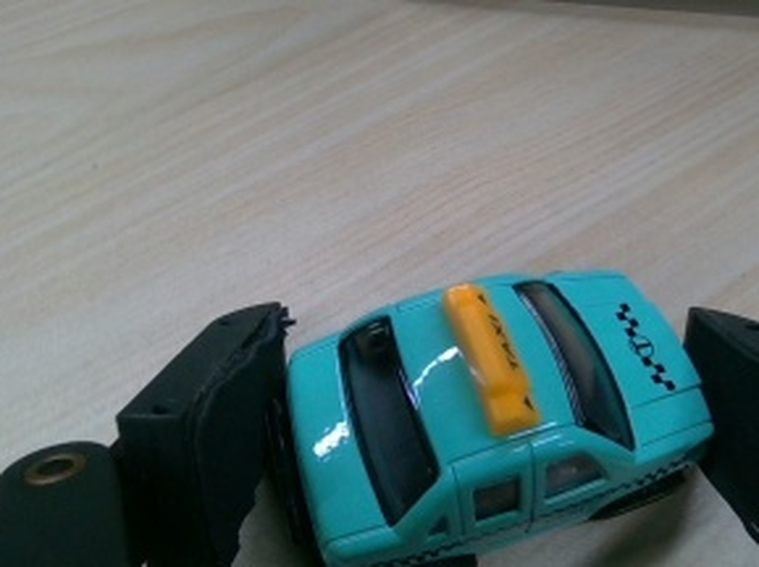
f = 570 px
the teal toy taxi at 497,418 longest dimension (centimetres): 6.0
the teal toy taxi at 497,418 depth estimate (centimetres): 6.6
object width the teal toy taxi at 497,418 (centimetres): 3.5
